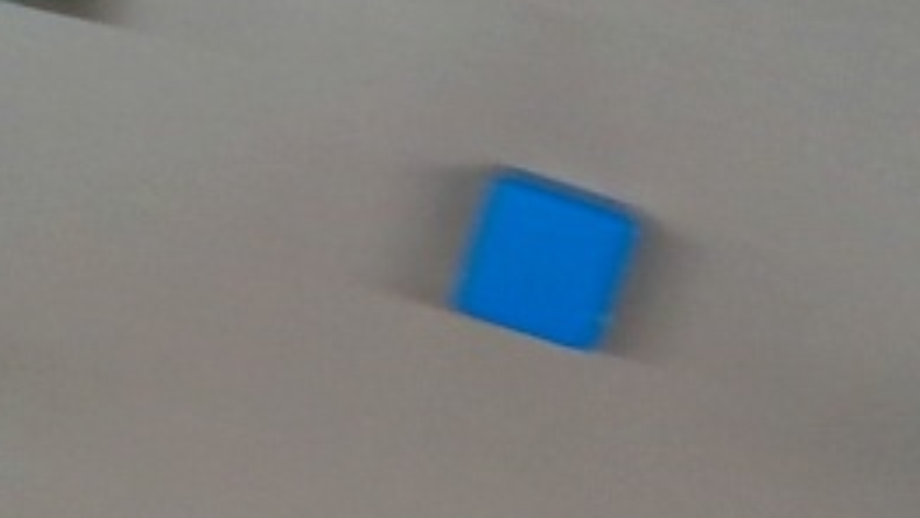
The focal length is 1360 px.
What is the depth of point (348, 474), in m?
0.55
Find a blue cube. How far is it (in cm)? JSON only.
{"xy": [547, 260], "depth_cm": 46.7}
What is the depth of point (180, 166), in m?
0.53
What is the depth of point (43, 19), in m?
0.52
